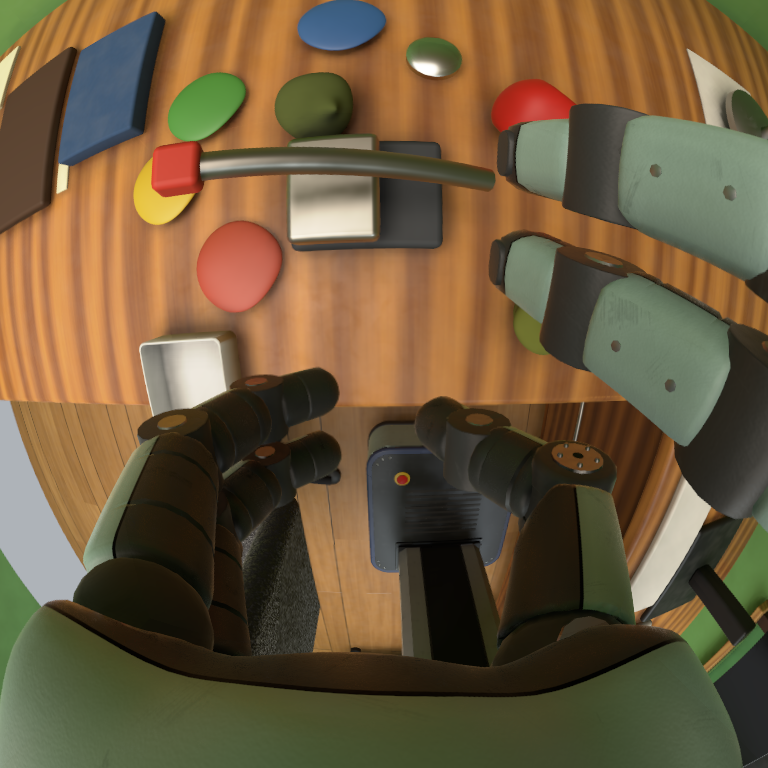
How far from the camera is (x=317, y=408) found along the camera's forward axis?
136mm

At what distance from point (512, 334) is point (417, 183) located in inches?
8.05

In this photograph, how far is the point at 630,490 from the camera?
0.622 metres

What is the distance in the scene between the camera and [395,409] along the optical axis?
1223 millimetres

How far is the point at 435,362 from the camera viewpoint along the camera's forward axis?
1.324 ft

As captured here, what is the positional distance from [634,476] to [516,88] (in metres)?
0.757

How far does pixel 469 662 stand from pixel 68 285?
1.142 metres

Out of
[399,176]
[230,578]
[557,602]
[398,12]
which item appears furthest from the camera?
[398,12]

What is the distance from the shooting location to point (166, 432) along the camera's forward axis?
82 millimetres

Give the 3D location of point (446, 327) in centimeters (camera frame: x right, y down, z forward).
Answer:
(7.2, -6.5, 39.0)

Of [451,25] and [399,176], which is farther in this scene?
[451,25]

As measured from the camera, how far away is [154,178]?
0.534ft

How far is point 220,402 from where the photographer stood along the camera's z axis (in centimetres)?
10.4

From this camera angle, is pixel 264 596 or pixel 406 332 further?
pixel 264 596

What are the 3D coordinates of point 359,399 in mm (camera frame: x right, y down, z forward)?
(-30, 19, 418)

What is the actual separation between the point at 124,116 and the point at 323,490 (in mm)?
1331

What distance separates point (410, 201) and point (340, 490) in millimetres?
1206

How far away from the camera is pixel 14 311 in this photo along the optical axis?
0.368 meters

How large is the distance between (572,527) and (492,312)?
0.350 m

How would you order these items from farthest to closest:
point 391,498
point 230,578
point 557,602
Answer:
point 391,498, point 230,578, point 557,602

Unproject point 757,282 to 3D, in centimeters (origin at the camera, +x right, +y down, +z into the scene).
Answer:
(4.9, -1.3, 2.5)

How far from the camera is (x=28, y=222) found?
0.319m
